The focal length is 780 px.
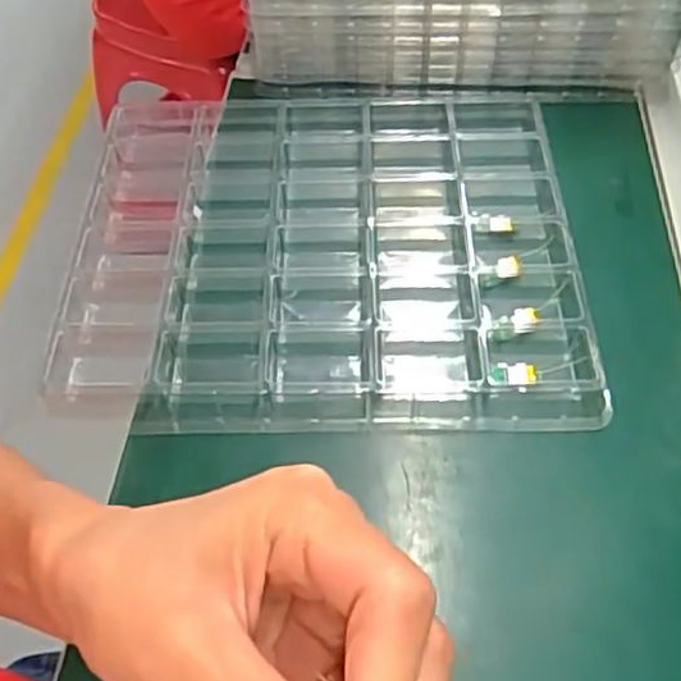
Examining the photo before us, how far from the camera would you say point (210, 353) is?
0.441 metres

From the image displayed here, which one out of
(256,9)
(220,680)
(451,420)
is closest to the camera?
(220,680)

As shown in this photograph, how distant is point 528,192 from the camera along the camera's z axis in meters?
0.497

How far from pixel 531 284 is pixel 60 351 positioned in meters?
0.271

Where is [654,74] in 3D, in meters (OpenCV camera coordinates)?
(0.220, -0.187, 0.539)

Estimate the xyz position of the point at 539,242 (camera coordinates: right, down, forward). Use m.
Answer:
(0.121, -0.061, 0.477)

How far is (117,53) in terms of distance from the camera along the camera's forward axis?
1133 millimetres

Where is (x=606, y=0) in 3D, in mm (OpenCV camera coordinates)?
(171, -220, 492)

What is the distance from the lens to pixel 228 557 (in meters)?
0.196

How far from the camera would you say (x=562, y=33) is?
51.2cm

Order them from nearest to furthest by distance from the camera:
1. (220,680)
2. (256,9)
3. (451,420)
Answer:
(220,680) < (451,420) < (256,9)

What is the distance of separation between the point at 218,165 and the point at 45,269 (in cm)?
108.9

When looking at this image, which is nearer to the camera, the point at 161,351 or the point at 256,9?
the point at 161,351

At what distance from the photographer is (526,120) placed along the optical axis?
0.536 m

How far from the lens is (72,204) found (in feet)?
4.675

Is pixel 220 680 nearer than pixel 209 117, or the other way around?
pixel 220 680

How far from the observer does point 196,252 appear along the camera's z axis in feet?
1.584

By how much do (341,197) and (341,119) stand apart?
2.87 inches

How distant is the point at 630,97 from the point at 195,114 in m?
0.311

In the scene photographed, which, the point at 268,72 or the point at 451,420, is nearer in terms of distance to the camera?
the point at 451,420

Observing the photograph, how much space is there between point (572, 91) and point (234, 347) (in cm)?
31.2

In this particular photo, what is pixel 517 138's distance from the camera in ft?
1.655

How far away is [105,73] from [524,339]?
969 mm
